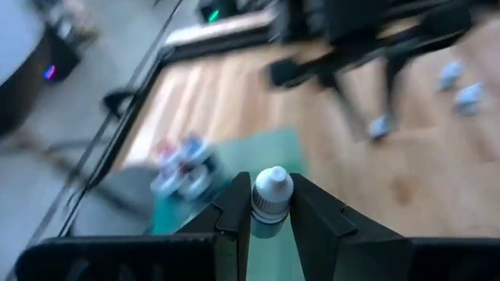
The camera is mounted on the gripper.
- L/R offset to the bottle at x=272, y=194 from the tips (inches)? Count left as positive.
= +0.1
